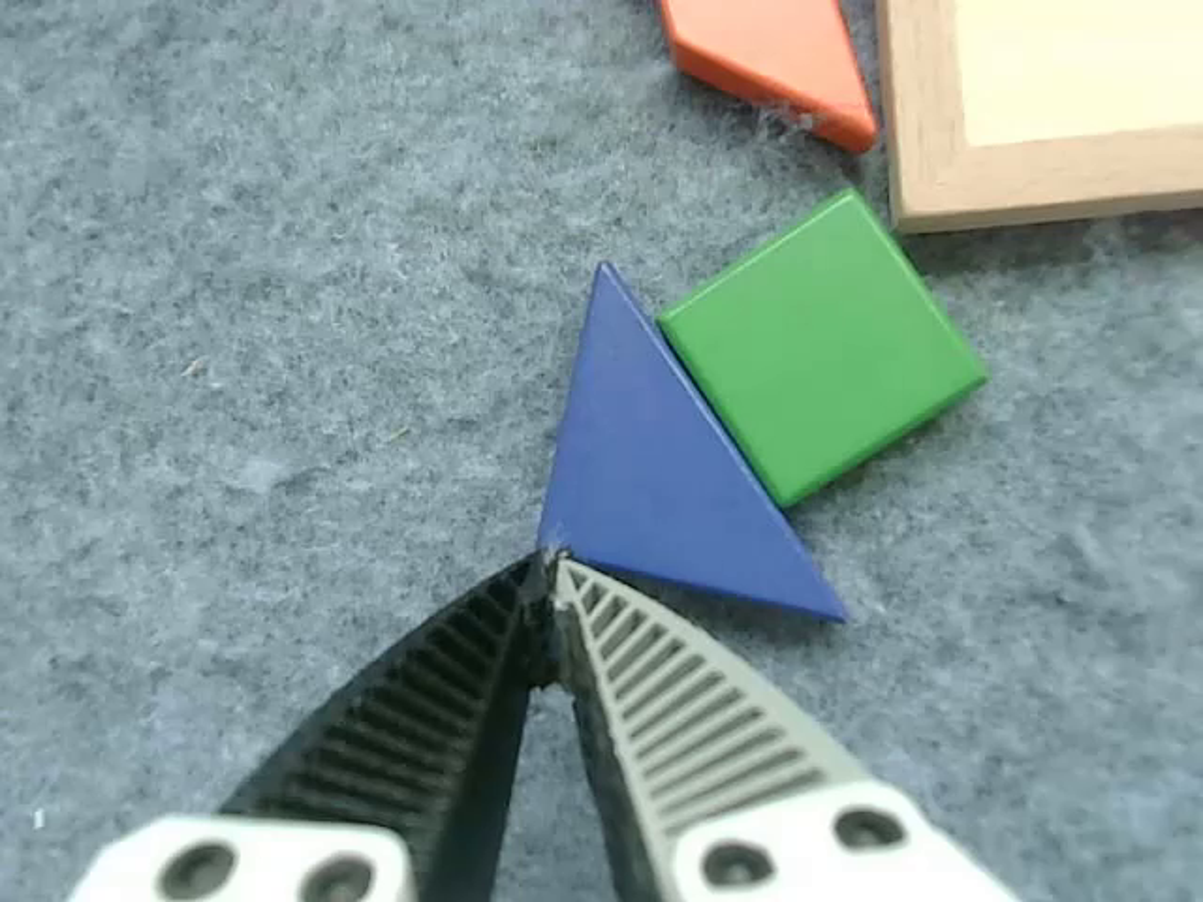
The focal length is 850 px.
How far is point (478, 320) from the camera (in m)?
0.14
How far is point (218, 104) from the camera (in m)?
0.15
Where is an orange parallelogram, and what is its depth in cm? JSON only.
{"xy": [771, 51], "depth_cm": 12.8}
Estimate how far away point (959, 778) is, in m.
0.12
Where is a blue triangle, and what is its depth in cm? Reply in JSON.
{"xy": [653, 497], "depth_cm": 12.6}
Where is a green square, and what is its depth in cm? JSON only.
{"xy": [820, 348], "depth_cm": 12.4}
